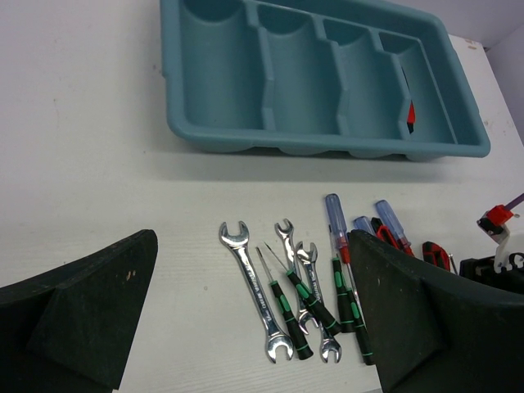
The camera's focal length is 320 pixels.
[request] Sweeping a ruler's edge bottom-to-top across the picture, which object does it meet first, the blue-handled screwdriver located at x=335, y=217 or the long wrench located at x=255, y=290?
[reply] the long wrench
[request] If the items were numbered upward starting from the bottom of the picture, which of the long wrench located at x=255, y=290 or the blue-handled screwdriver located at x=335, y=217 gets the larger number?
[reply] the blue-handled screwdriver
[request] If you cut the photo vertically between the long wrench located at x=255, y=290 and the blue-handled screwdriver located at x=335, y=217, would the blue-handled screwdriver located at x=335, y=217 be on the right-hand piece?
[reply] yes
